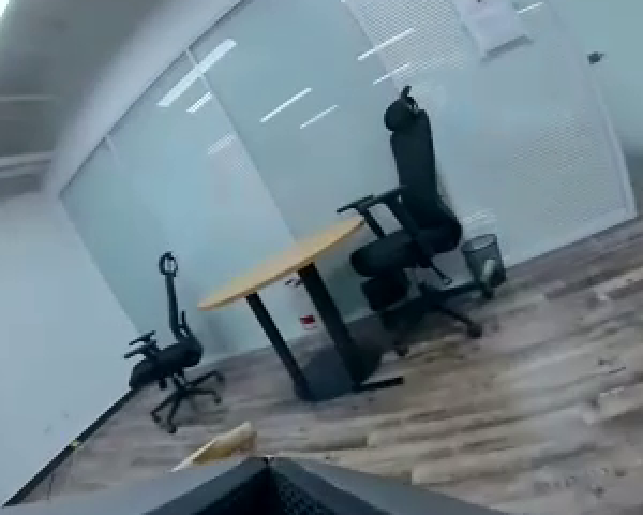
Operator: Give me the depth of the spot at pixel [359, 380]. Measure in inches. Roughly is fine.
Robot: 65 inches.
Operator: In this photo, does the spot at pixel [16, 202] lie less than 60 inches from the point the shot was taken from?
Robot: Nope.
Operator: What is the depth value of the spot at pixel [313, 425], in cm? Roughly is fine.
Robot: 144 centimetres.
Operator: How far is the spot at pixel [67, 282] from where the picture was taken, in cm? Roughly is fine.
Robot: 283 centimetres.
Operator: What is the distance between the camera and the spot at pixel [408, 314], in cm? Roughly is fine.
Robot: 190 centimetres.
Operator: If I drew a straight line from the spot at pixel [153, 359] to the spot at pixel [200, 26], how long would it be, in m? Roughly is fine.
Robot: 2.50 metres.
